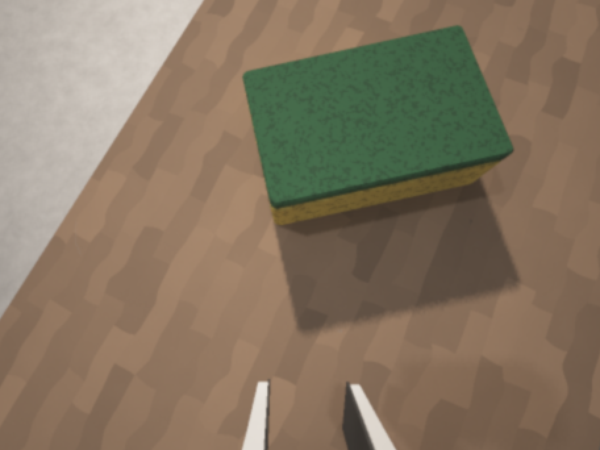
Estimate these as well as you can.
[request] Measured from the camera, is the surface at 298,99 farther than the surface at 523,33? (Y/N)
[reply] N.
[request] distance camera the sponge seen at 374,124
Round it.
[reply] 14cm.
[request] Depth-wise, which is further back, the surface at 46,217 or the surface at 263,298?
[reply] The surface at 46,217.
[request] Looking at this photo, what's the depth of the surface at 532,338? Round it.
[reply] 14cm.
[request] does the surface at 376,17 sit further than 8cm away from the lens
(Y/N)
[reply] Y.
[request] How much is the distance from the sponge seen at 374,124 to the surface at 263,298? Round it.
[reply] 9cm.
